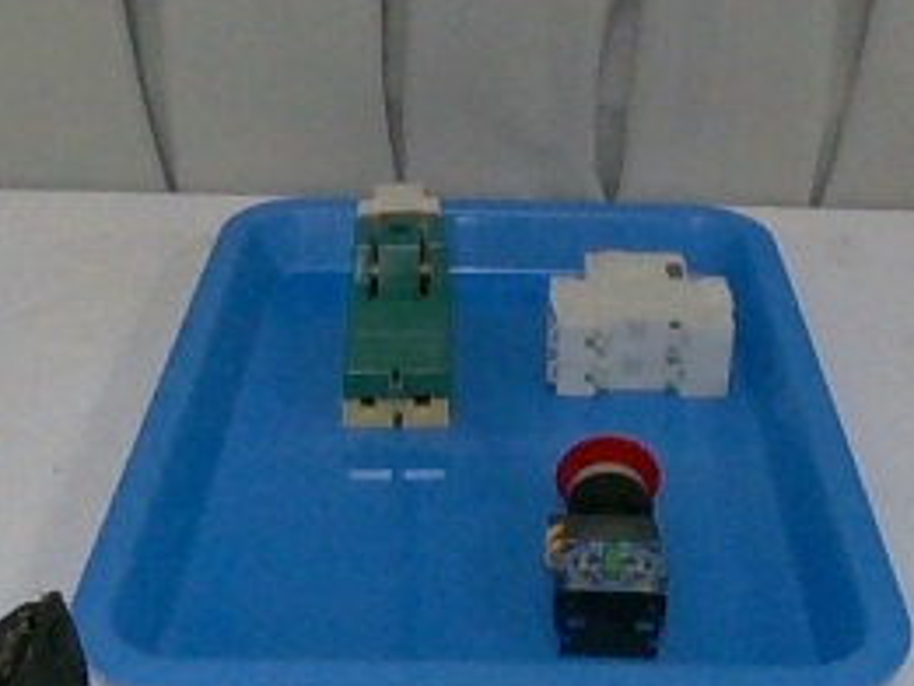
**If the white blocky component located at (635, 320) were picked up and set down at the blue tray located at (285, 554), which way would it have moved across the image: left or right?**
left

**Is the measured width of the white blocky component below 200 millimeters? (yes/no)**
Yes.

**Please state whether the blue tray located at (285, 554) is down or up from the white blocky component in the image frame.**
down

